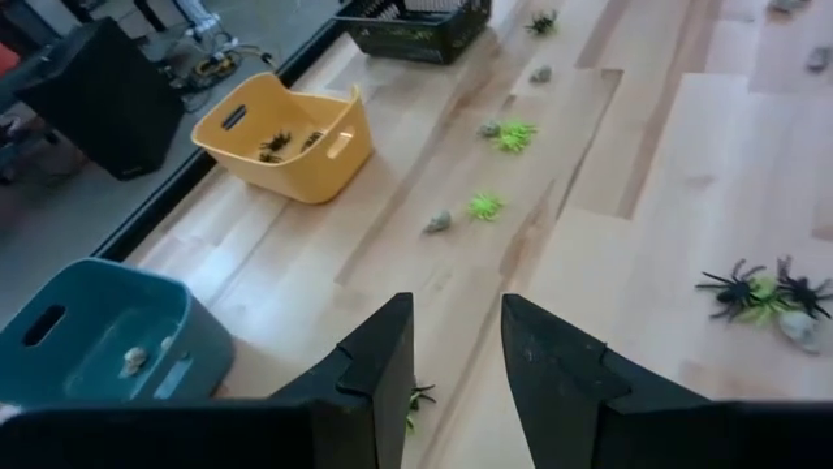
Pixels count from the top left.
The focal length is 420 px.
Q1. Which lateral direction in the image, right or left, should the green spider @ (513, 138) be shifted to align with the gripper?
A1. left

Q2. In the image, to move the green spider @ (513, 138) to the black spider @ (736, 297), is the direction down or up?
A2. down

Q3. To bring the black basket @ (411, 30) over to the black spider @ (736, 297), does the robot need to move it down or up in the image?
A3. down

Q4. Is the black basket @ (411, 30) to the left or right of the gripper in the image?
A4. left

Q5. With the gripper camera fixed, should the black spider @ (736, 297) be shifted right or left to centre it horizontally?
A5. left

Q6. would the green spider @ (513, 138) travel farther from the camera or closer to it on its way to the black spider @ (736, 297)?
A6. closer

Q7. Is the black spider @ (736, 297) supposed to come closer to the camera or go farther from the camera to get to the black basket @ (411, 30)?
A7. farther

